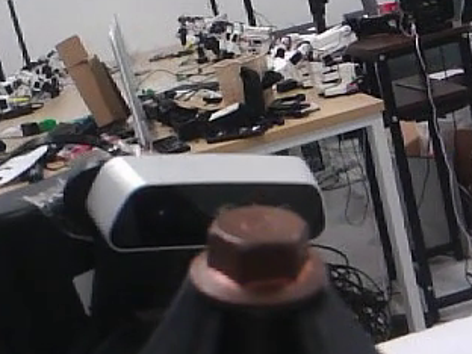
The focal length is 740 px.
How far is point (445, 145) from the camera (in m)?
2.423
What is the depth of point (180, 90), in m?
2.520
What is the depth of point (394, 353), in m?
0.731
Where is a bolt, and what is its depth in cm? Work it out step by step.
Pixel: (257, 245)
Endpoints: (208, 246), (307, 246)
Apparent size = 307 - 208 = 99 px
Physical size ≈ 1.4 cm
Depth = focal length * physical size / apparent size = 740 * 1.4 / 99 = 10.5 cm
